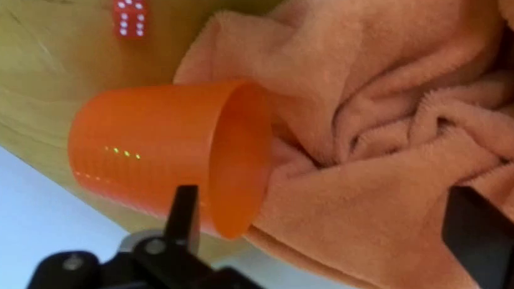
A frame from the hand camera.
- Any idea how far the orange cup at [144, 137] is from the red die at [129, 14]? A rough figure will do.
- Around 5 centimeters, point to point.
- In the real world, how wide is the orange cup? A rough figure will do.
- Roughly 6 centimeters.
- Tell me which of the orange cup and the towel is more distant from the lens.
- It's the towel.
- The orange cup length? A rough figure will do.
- Probably 10 centimeters.
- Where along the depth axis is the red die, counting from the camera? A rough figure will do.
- Estimated at 20 centimeters.
